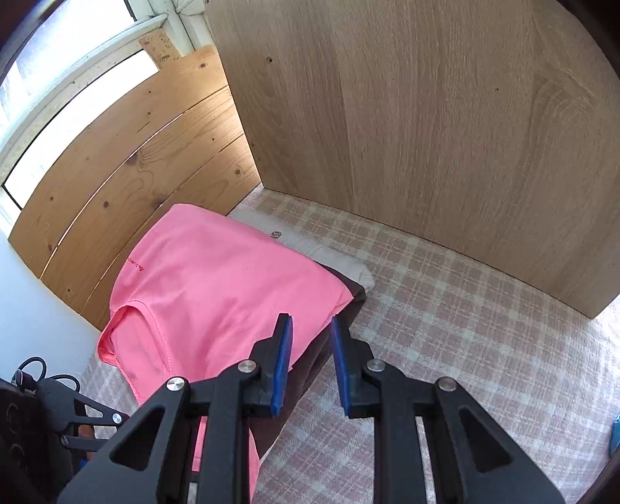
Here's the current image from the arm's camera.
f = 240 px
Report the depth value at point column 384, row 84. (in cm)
around 16 centimeters

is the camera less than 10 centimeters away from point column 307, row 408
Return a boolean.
false

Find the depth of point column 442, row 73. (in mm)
around 124 millimeters

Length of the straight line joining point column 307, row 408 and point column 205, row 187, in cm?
around 34 centimeters

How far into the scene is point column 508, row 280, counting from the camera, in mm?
around 195 millimeters

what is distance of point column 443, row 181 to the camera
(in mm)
around 200 millimeters

